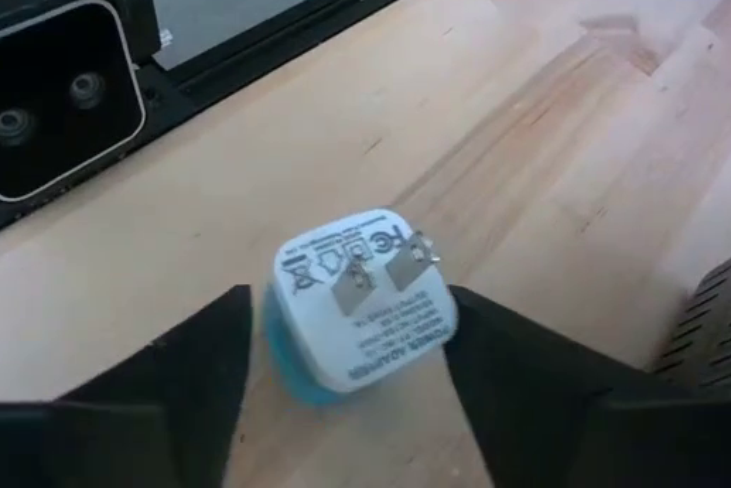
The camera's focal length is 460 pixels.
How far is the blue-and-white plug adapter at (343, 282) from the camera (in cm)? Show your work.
Physical size ≈ 3.3 cm
Edges: (315, 227), (389, 374)
Apparent size = sqrt((389 - 315)^2 + (374 - 227)^2) = 165 px
Depth = focal length * physical size / apparent size = 460 * 3.3 / 165 = 9.2 cm
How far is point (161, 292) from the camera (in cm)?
12.5
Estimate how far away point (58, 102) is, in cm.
10.5
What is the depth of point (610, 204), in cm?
16.6
